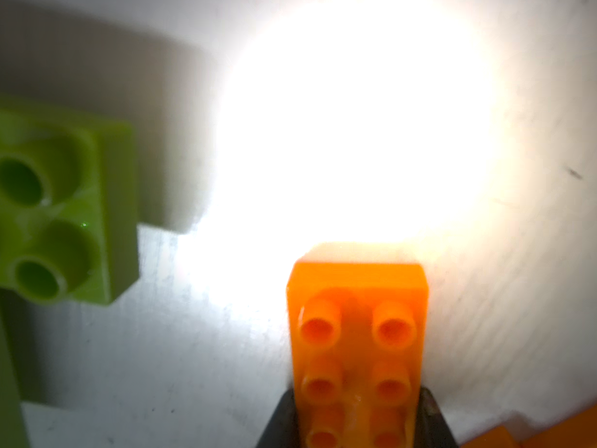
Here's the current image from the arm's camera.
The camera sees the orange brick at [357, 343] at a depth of 77 mm.
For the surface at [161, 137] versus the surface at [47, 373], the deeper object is the surface at [47, 373].
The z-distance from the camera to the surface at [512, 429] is 99 mm.
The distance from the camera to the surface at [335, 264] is 80 mm.
